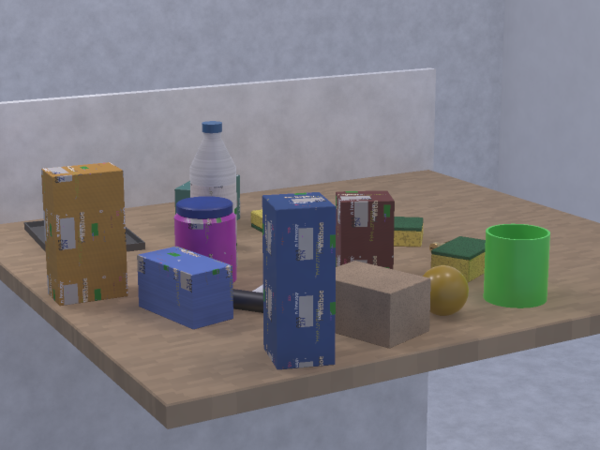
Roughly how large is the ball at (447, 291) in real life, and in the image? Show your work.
Real size ≈ 6.4 cm
Opposite edges: (442, 266), (452, 313)
Size in pixels = √((452 - 442)² + (313 - 266)²) = 48 px
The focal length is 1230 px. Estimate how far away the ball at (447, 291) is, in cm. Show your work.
Depth = focal length · real size / size in pixels = 1230 · 6.4 / 48 = 164.0 cm
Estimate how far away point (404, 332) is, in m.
1.54
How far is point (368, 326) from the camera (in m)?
1.53
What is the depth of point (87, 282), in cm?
169.2
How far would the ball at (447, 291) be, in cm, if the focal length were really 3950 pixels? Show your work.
Depth = focal length · real size / size in pixels = 3950 · 6.4 / 48 = 526.7 cm
